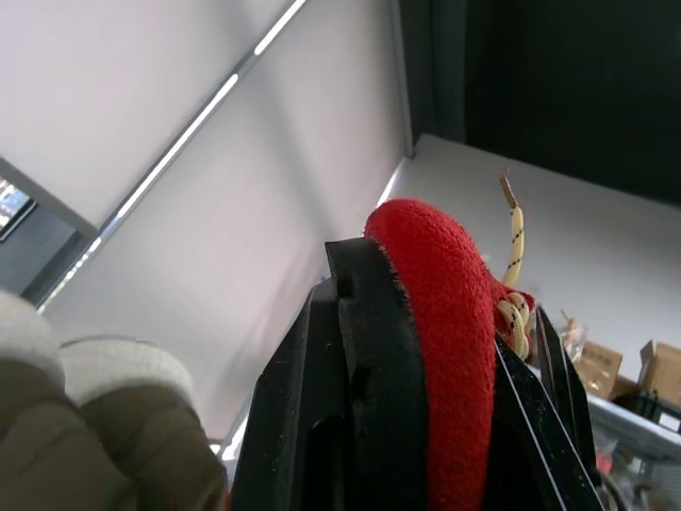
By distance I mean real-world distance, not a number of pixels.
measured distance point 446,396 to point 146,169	1205 millimeters
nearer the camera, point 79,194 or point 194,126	point 79,194
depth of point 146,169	1108 millimeters
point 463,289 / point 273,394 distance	33 millimeters
